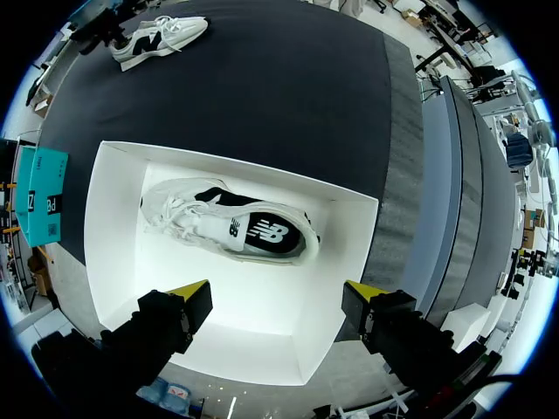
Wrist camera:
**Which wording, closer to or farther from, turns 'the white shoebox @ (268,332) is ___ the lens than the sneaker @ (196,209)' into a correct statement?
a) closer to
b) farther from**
b

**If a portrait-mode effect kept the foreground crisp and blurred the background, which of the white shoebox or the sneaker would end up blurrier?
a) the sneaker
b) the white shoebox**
b

